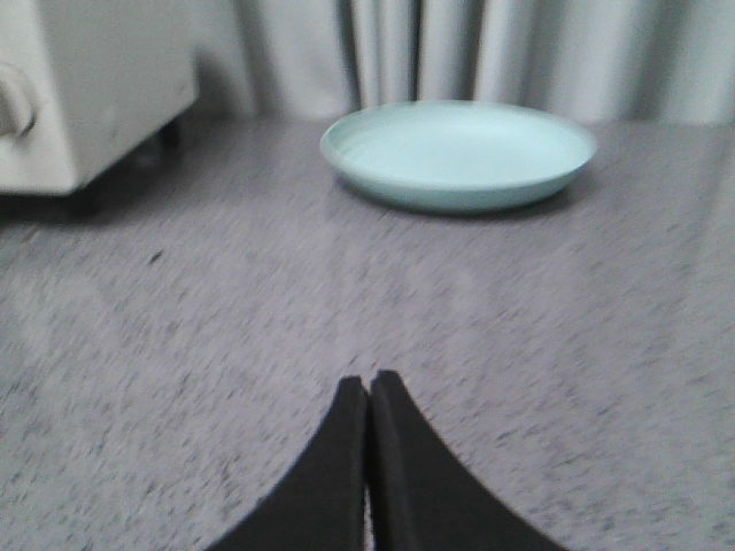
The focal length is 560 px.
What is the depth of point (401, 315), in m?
0.278
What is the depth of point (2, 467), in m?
0.195
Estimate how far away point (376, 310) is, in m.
0.282
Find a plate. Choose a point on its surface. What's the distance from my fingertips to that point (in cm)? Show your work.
Where the fingertips would meet: at (375, 416), depth ≈ 11.7 cm
Plate: at (467, 157), depth ≈ 48.1 cm
Forward = object depth − fingertip depth = 48.1 − 11.7 = 36.4 cm
Right of the fingertips ≈ 8.1 cm
Down from the fingertips ≈ -12.2 cm
Straight-line distance = √(forward² + right² + down²) = √(36.4² + 8.1² + (-12.2)²) = 39.2 cm
